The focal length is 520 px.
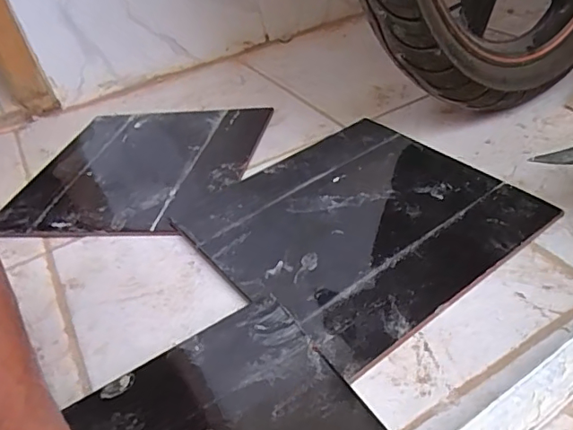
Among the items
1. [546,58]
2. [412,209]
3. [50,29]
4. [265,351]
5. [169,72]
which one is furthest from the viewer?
[169,72]

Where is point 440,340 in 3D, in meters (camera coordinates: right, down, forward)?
(0.126, 0.102, 0.407)

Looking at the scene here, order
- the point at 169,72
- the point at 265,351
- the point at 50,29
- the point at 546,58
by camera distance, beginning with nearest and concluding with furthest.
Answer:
the point at 265,351
the point at 546,58
the point at 50,29
the point at 169,72

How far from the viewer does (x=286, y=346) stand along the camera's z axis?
1.346ft

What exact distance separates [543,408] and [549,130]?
1.389ft

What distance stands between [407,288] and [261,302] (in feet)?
0.422

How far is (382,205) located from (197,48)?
0.588 metres

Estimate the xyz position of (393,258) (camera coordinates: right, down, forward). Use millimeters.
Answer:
(101, 42, 478)

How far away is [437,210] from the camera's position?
1.727ft

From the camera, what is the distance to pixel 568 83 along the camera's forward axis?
703 millimetres

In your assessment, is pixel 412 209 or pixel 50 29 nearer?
pixel 412 209

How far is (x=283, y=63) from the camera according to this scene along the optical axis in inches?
37.50

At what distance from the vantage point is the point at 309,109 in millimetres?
786

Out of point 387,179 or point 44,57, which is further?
point 44,57

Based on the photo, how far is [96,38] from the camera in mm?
872

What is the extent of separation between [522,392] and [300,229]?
0.270 m

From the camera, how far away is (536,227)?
1.575ft

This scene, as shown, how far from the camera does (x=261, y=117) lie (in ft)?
2.554

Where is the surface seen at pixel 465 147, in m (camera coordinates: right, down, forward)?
(0.222, -0.083, 0.622)

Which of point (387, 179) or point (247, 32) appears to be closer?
point (387, 179)

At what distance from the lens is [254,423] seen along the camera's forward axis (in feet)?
1.194

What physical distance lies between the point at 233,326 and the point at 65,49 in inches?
25.02

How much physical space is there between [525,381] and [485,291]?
0.114 m
